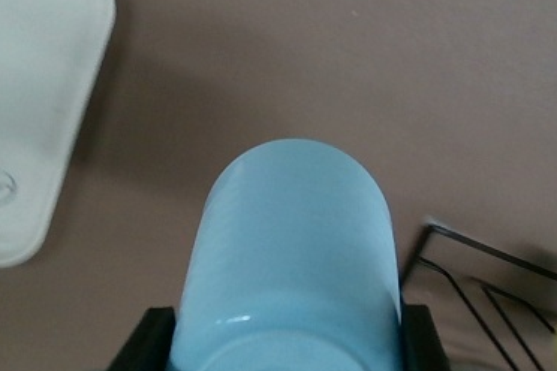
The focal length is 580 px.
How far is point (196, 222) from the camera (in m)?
0.41
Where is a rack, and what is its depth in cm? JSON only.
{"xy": [494, 301], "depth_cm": 43.9}
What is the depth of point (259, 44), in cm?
38.8
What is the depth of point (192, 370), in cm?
12.7
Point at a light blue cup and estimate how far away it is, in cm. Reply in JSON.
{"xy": [285, 368], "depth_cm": 12.7}
